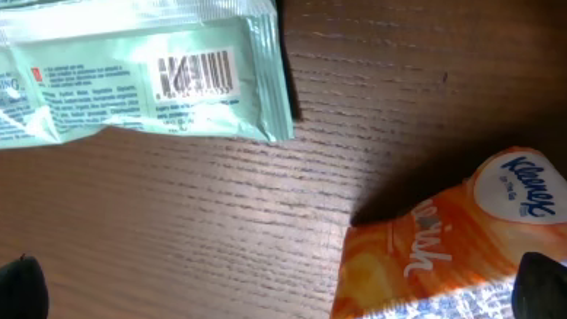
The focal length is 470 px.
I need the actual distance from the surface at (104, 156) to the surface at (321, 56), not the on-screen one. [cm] About 9.9 cm.
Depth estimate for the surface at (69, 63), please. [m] Its depth is about 0.154 m.
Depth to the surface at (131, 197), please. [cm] The surface at (131, 197) sits about 19.6 cm away.
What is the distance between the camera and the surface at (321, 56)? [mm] About 155 mm from the camera.
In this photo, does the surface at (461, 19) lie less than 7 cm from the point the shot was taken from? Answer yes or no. No.
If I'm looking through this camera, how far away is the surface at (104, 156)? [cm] Depth: 19.2 cm.
